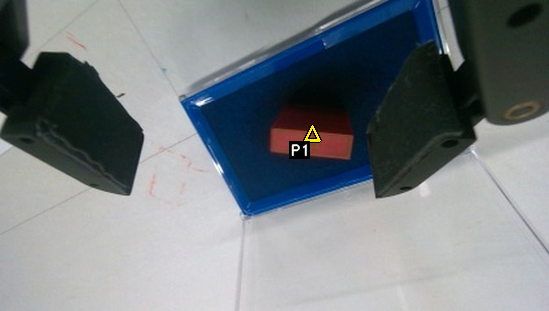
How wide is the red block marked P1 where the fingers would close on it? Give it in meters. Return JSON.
{"answer_m": 0.036}
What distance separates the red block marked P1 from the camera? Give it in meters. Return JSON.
{"answer_m": 0.126}
